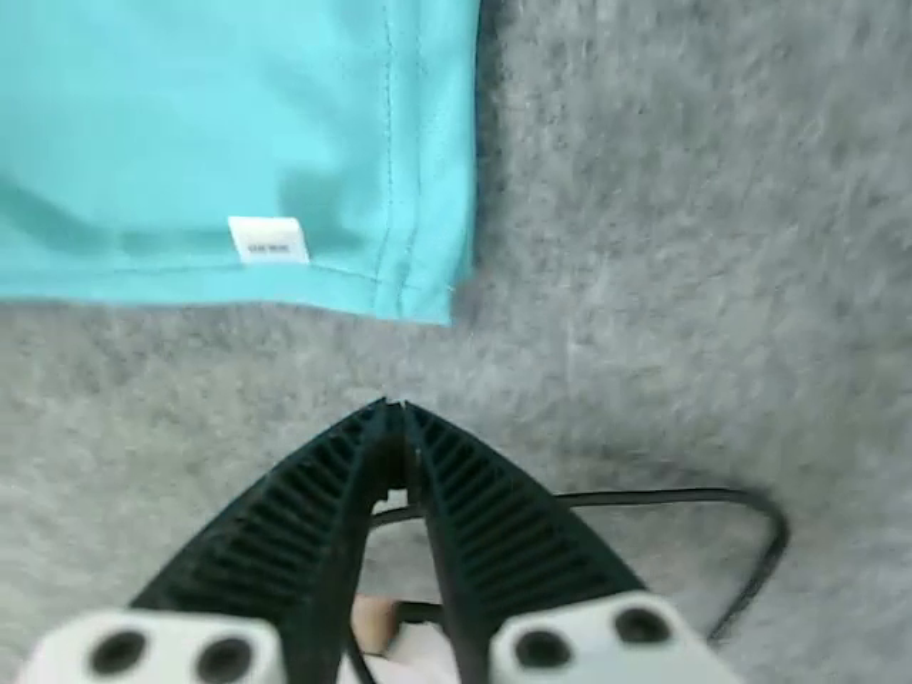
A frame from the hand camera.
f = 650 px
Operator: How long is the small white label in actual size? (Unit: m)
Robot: About 0.017 m.
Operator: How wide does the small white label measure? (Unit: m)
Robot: About 0.011 m.
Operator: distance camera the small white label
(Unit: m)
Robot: About 0.153 m.
